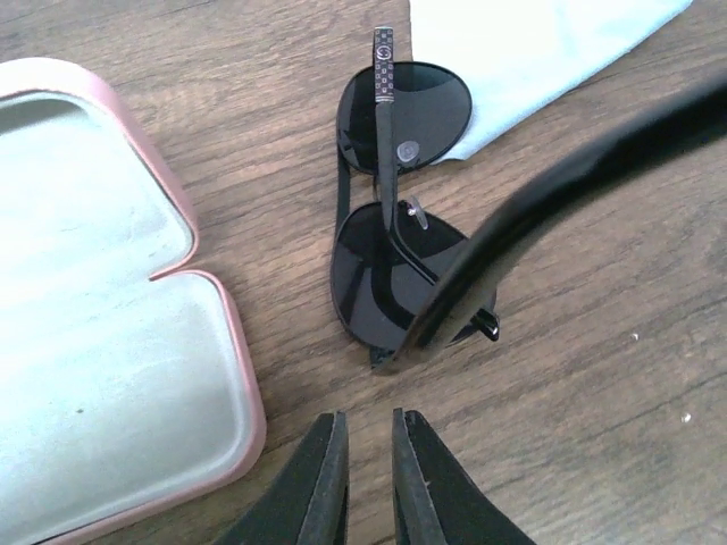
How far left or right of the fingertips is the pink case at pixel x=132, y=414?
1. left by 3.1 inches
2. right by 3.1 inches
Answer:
1. left by 3.1 inches
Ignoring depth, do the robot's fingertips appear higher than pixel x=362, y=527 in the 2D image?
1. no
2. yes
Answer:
2. yes
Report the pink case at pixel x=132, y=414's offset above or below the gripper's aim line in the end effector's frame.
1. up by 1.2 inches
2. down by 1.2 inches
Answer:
2. down by 1.2 inches
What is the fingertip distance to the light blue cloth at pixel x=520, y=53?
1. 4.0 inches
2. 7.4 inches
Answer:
2. 7.4 inches
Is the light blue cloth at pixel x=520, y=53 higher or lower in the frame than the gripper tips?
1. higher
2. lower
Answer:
1. higher
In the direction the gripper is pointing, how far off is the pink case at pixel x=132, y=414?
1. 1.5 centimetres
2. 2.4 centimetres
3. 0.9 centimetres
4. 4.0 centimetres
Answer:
4. 4.0 centimetres
